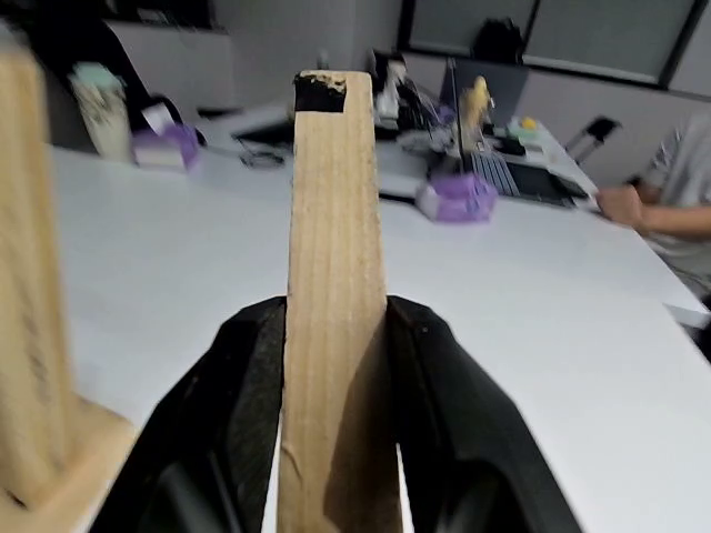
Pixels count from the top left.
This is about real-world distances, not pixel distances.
Q: Work out how far pixel <287, 469> is from pixel <518, 152>.
A: Somewhere around 107.8 cm.
Q: Work out how far pixel <321, 248> is from pixel <611, 207>.
A: Somewhere around 82.5 cm.
Q: Work out how far pixel <389, 311> is from pixel <690, 223>.
A: Somewhere around 104.6 cm.
Q: What depth does the camera see pixel <518, 152> at?
A: Close to 94.6 cm.
Q: Check which of pixel <389, 311> and pixel <690, 223> is farther from the camera.
A: It's pixel <690, 223>.
Q: If I'm looking through this camera, how far away is pixel <611, 207>?
A: The depth is 69.8 cm.
Q: Is pixel <287, 469> or pixel <658, 190> the nearer one?
A: Pixel <287, 469> is in front.
Q: the depth at pixel <321, 248>?
A: That's 10.2 cm.
